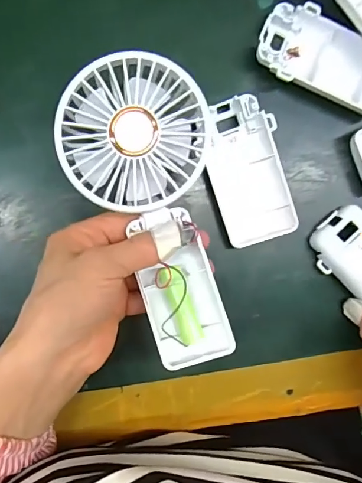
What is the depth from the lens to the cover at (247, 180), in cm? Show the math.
Opposite edges: (233, 96), (265, 241)
Real size across the line of sight ≈ 9.9 cm
Apparent size = √((265 − 233)² + (241 − 96)²) = 148 px
Focal length ≈ 410 px
Distance = focal length × real size / apparent size = 410 × 9.9 / 148 = 27.4 cm
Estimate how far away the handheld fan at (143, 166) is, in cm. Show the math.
Opposite edges: (132, 51), (166, 369)
Real size across the line of sight ≈ 18.8 cm
Apparent size = √((166 − 132)² + (369 − 51)²) = 320 px
Distance = focal length × real size / apparent size = 410 × 18.8 / 320 = 24.1 cm
